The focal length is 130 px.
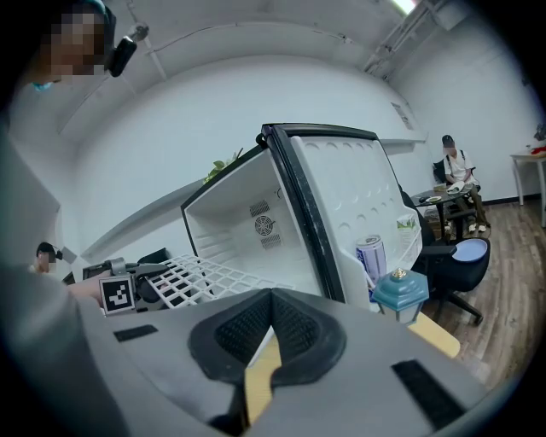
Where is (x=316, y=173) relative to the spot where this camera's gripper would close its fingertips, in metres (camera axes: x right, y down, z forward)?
(0.081, -0.140, 0.102)

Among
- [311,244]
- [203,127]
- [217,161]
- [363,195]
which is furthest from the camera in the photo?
[203,127]

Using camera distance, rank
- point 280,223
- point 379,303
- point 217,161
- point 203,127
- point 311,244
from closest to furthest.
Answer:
1. point 379,303
2. point 311,244
3. point 217,161
4. point 280,223
5. point 203,127

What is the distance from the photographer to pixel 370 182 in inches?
10.93

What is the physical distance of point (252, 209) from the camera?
0.53m

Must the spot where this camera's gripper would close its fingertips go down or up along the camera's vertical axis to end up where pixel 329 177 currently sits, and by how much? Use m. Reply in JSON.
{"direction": "up", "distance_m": 0.146}

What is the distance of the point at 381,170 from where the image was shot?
0.30 m

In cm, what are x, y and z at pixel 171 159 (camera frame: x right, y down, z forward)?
(-74.0, -47.1, 73.2)

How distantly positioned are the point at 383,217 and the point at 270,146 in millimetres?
326

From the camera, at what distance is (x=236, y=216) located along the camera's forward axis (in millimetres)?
567

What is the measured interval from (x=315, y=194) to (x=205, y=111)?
4.011 ft

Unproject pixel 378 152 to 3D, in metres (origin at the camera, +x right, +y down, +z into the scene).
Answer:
(0.331, -0.226, 0.308)

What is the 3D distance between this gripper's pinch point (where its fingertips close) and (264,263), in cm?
45.1

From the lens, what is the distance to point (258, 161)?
0.29 meters

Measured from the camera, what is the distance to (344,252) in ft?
0.65

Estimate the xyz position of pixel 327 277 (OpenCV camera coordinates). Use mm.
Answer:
(93, 93, 204)

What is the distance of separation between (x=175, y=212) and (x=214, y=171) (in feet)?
2.50

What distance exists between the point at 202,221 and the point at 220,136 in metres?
0.72

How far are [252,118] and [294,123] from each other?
0.90 meters

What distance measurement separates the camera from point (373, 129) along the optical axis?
3.299ft

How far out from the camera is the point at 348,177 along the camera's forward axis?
255 mm

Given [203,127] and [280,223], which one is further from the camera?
[203,127]

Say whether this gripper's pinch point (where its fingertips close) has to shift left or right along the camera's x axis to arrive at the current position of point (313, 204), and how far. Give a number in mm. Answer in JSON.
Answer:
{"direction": "right", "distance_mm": 73}

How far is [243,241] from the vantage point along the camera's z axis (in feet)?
1.87

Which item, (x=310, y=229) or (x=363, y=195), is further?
(x=363, y=195)

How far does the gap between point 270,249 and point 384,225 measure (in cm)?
40.4

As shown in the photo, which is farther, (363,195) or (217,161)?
(217,161)
